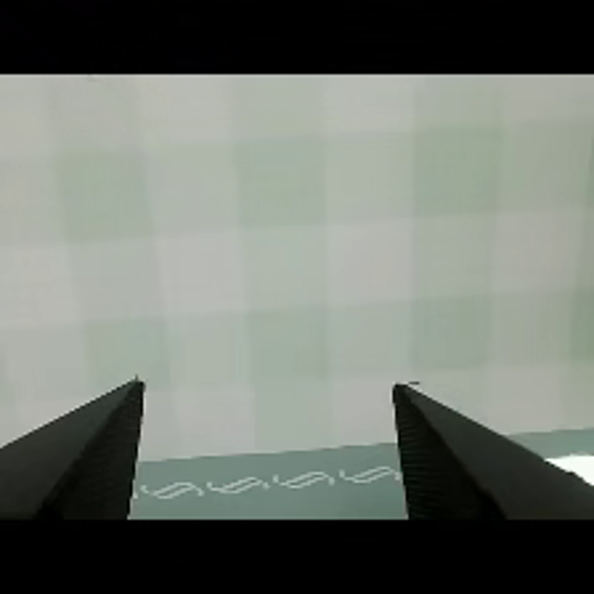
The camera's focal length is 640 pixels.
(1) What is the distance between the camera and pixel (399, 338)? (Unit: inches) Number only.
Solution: 12.1
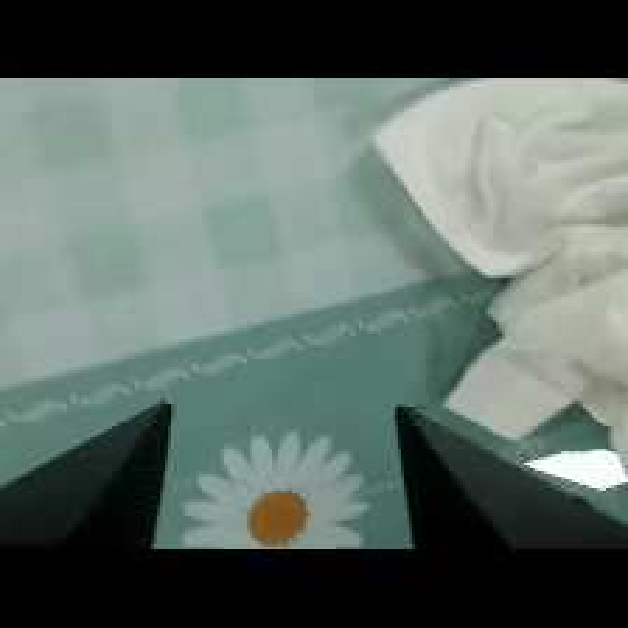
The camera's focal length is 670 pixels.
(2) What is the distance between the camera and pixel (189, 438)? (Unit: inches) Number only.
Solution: 15.7
